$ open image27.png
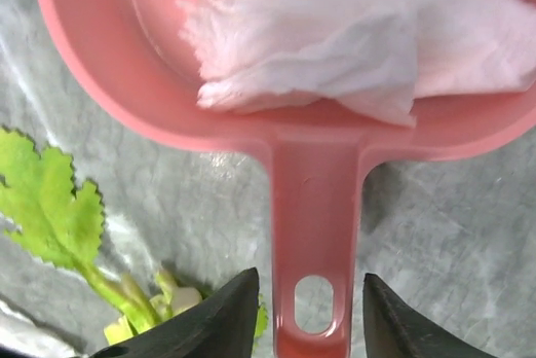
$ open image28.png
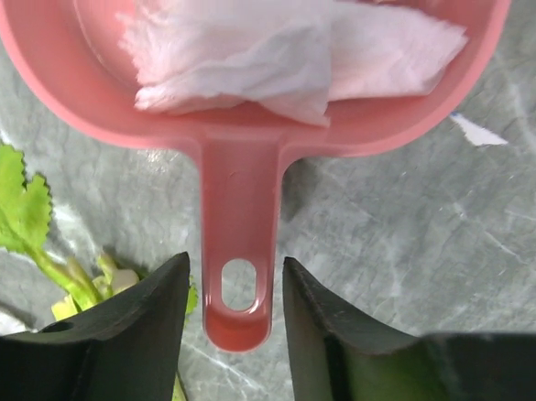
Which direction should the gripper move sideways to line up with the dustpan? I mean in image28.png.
Left.
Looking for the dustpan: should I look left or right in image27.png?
Left.
